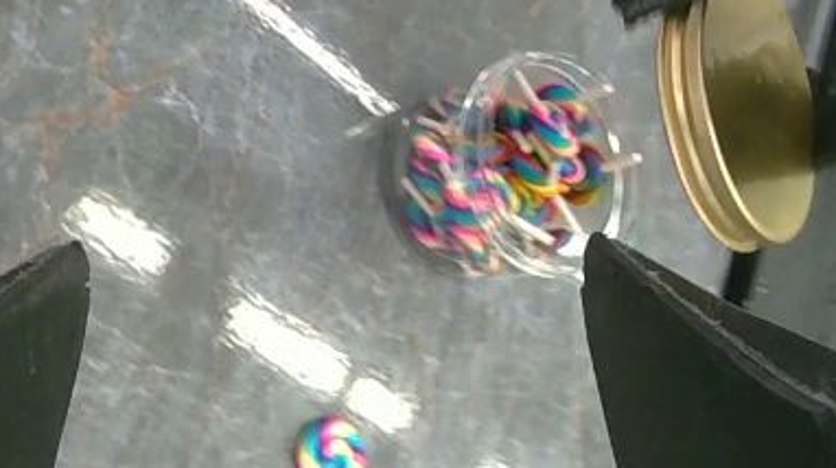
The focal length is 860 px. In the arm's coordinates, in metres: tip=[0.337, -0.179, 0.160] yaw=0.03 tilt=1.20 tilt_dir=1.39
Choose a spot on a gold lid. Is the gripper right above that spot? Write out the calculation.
Gold lid: pixel (732, 66)
Spot straight below the gripper: (120, 322)
Error right in the image ≈ 0.144 m
Error up in the image ≈ 0.071 m
Image right, in the arm's axes = (cos(yaw), sin(yaw)) = (cos(0.03), sin(0.03)) = (1.000, 0.030)
Image up, in the arm's axes = (-sin(yaw), cos(yaw)) = (-0.030, 1.000)
Move = error right * image right + error up * image up = 0.144 * (1.000, 0.030) + 0.071 * (-0.030, 1.000) = (0.142, 0.075) m
New position = tip + move = (0.337, -0.179) + (0.142, 0.075) = (0.479, -0.104) m
Distance to move = sqrt(0.142^2 + 0.075^2) = 0.161 m
Lined up (within 0.02 m)? 0.161 >= 0.02, so no
